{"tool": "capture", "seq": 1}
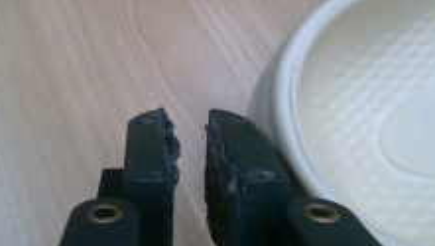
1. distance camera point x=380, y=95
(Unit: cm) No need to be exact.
14
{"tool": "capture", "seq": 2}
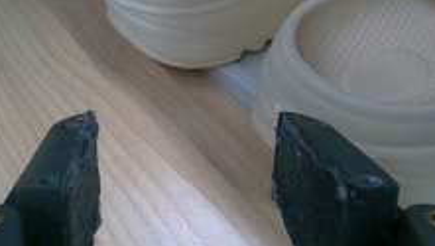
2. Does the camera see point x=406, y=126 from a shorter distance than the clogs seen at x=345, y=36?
yes
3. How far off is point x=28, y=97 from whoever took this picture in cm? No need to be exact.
23
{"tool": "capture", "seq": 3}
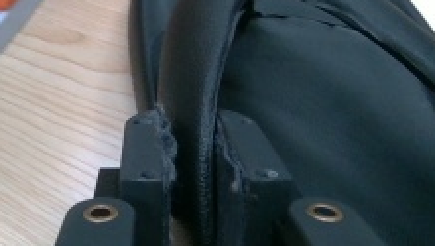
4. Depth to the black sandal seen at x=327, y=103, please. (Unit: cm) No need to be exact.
17
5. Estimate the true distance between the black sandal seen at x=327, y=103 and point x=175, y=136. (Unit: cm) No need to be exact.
9
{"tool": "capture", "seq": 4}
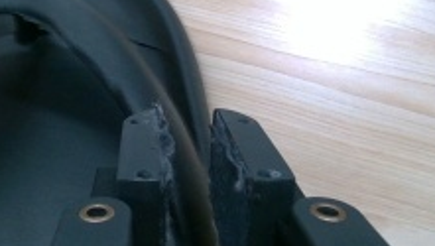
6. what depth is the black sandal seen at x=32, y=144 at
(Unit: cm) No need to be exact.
16
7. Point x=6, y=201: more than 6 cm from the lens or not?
yes
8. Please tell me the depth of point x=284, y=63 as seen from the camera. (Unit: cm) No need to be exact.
21
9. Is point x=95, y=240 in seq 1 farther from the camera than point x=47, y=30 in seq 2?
no
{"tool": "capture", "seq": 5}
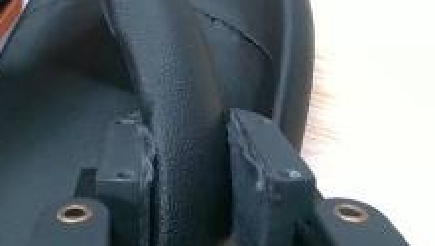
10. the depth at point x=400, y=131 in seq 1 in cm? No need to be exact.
14
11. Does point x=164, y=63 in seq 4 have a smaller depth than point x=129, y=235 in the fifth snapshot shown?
no
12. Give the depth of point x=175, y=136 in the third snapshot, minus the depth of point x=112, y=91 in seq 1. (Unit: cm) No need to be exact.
-5
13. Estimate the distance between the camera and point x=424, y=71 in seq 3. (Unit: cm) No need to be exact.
17
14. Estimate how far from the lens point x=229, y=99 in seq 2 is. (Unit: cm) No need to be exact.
23
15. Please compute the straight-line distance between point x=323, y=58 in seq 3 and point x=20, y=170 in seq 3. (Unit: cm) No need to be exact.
13
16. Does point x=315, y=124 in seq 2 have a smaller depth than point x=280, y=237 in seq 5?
no
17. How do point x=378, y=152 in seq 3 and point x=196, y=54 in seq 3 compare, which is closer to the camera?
point x=196, y=54 in seq 3
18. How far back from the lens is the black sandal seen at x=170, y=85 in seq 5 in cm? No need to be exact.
9
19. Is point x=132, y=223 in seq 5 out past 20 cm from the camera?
no
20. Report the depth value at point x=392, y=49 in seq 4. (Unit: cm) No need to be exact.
21
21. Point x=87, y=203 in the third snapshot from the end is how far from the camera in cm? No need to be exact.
7
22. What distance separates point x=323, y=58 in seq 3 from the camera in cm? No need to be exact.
18
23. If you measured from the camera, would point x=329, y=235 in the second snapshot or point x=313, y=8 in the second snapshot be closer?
point x=329, y=235 in the second snapshot
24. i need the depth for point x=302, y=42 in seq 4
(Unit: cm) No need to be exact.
21
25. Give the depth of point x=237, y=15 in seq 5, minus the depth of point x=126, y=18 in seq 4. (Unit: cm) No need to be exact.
-3
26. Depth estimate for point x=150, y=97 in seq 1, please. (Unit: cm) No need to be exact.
15
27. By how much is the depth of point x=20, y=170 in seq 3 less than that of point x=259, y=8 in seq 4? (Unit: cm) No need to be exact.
7
